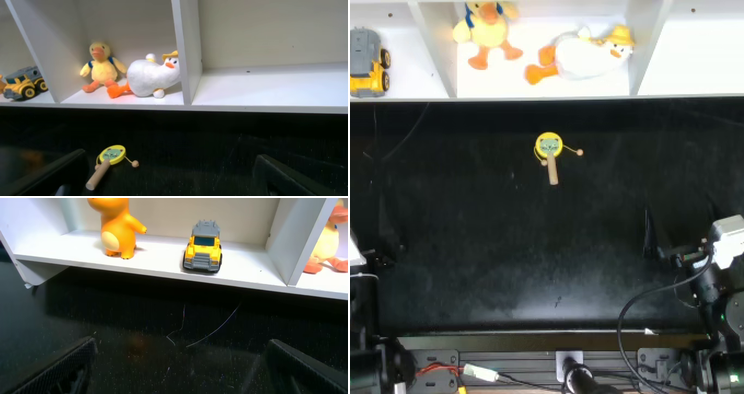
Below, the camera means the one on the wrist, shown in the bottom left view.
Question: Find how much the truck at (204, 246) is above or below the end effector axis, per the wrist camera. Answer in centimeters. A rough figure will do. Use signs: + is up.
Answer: +2

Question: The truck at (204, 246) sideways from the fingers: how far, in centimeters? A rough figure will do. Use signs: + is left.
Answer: -4

